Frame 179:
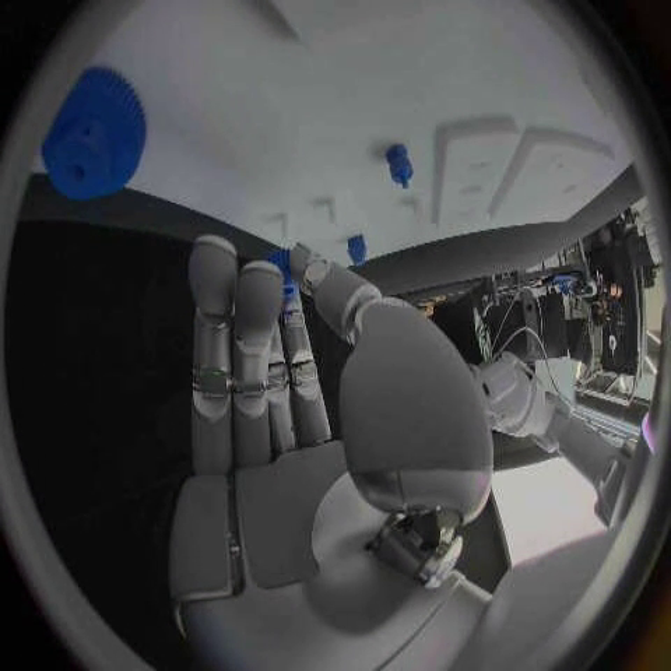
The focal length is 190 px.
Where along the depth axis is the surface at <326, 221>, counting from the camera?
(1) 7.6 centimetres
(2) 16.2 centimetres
(2)
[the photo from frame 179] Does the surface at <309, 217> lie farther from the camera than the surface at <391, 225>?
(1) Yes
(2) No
(2)
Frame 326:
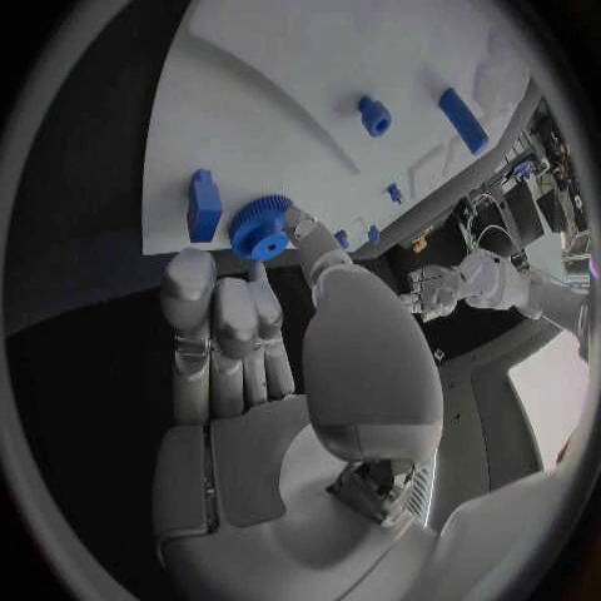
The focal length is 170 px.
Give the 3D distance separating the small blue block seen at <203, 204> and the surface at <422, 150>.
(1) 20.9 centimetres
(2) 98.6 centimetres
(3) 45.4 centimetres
(1)
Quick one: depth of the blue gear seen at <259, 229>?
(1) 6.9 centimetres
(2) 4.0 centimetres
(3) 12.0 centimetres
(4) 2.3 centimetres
(3)
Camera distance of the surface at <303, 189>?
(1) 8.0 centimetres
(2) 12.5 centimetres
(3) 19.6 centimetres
(2)
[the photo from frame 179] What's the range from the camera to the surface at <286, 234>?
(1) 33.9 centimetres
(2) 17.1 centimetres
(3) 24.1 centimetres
(2)
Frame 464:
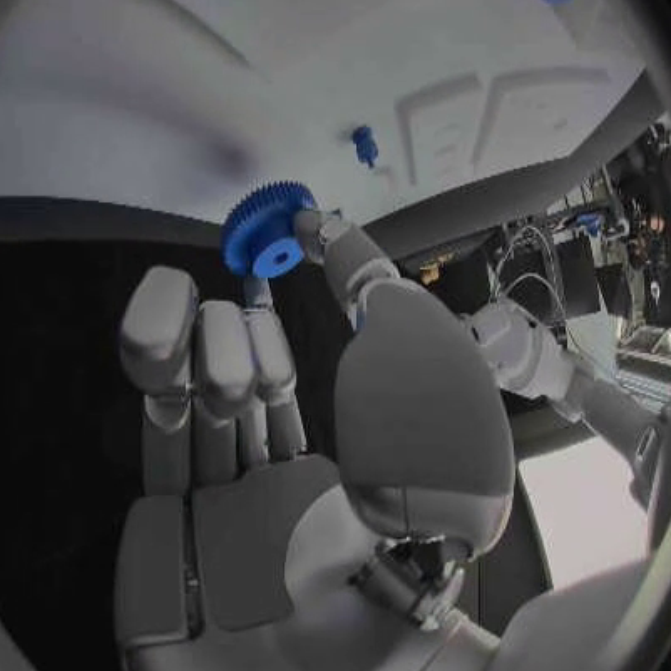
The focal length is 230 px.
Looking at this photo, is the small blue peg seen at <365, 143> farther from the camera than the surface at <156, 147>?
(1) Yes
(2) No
(1)
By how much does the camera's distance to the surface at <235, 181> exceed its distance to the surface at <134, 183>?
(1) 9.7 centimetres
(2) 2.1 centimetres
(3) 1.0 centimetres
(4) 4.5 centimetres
(4)
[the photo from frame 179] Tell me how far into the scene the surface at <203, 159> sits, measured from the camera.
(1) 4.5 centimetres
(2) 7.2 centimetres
(2)
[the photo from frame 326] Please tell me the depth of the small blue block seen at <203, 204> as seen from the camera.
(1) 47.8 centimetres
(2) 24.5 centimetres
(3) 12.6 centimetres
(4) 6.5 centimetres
(4)
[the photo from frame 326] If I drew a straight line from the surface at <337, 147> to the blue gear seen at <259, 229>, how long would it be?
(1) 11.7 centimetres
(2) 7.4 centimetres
(2)
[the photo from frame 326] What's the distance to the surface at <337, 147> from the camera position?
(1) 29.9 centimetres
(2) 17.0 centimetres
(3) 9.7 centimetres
(3)
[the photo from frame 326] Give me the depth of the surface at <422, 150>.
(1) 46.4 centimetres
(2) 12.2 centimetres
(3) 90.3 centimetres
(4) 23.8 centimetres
(2)
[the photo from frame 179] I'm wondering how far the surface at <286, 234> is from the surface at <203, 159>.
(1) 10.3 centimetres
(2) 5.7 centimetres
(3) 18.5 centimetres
(1)
